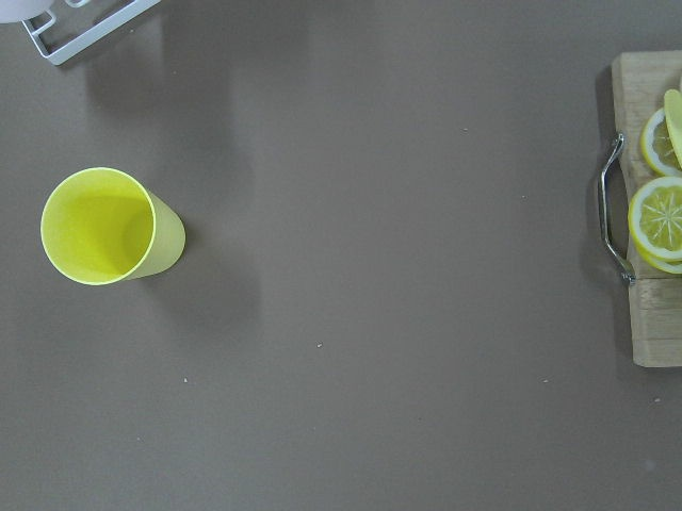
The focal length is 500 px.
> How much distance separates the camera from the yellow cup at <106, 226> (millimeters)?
375 mm
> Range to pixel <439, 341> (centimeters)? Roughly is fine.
38 cm
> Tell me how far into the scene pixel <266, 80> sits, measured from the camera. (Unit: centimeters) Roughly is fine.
40 cm
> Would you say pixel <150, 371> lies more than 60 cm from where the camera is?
nope
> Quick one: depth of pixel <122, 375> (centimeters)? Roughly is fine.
39 cm
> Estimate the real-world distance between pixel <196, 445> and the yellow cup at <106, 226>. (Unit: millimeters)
182 mm
